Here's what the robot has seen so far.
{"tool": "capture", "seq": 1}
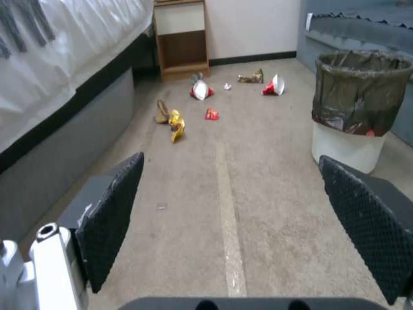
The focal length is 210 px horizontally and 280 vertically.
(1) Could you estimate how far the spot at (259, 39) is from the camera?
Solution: ~1813 mm
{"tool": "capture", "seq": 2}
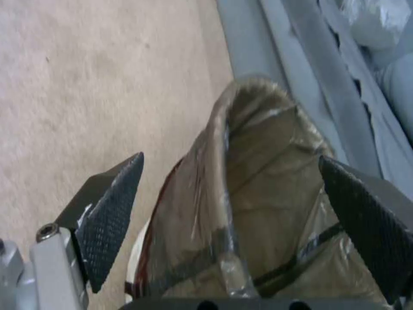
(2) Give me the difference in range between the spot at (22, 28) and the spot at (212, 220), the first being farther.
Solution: ~214 mm
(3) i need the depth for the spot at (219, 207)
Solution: ~121 mm
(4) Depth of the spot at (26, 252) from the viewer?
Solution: ~246 mm
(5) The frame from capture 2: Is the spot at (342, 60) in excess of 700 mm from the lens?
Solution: No
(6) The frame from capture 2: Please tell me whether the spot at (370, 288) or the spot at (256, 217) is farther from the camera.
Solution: The spot at (256, 217)
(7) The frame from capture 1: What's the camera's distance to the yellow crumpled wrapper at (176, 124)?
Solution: ~975 mm
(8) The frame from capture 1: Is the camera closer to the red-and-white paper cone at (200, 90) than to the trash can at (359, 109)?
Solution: No
